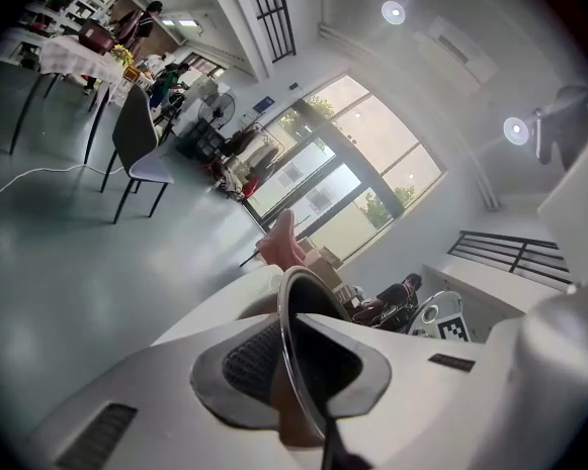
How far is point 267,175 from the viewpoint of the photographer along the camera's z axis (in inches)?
116.92

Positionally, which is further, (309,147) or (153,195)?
(309,147)

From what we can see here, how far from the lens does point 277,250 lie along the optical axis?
1.651 m

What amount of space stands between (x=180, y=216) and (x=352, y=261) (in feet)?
9.518

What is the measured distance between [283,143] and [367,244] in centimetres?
283.9

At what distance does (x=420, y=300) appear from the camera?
272.6cm

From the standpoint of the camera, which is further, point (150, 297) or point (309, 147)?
point (309, 147)

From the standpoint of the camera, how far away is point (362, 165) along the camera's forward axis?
2.977 metres

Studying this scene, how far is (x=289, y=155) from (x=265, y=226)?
5.491ft

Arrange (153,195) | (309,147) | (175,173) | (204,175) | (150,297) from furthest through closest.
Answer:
1. (309,147)
2. (204,175)
3. (175,173)
4. (153,195)
5. (150,297)

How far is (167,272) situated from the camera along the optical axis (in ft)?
2.873

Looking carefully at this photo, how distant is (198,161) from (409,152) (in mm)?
4687

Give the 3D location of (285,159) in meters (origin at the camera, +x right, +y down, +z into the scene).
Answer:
(-0.169, -1.667, 3.176)

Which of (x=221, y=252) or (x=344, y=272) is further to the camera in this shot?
(x=344, y=272)

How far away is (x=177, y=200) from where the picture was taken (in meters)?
1.495

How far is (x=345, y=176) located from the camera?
3076 mm

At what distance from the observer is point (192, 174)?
2.234 meters

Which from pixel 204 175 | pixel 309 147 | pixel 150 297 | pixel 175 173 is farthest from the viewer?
pixel 309 147

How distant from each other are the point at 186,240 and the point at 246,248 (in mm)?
970

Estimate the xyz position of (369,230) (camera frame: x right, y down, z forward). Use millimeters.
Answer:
(1610, -93, 3085)

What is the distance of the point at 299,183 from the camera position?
3.196 m

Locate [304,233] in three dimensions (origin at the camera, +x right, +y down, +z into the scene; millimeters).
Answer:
(214, -22, 3245)

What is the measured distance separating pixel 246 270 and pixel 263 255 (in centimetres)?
32.9
